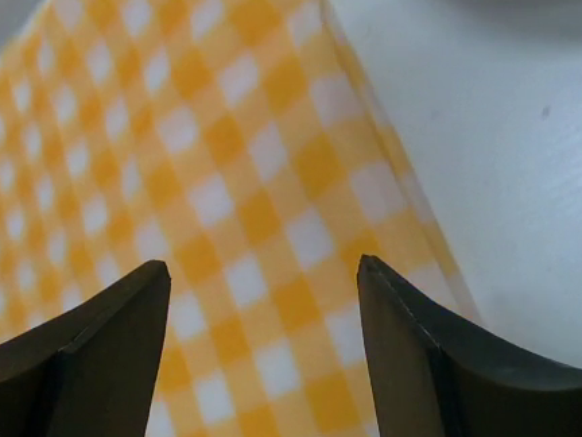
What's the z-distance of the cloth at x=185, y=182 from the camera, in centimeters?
32.0
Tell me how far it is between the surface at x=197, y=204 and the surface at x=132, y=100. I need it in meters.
0.096
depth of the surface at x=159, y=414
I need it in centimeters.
33.2
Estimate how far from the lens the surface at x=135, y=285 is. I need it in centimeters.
12.1
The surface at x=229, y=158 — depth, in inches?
11.8
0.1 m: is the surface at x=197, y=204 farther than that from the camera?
yes
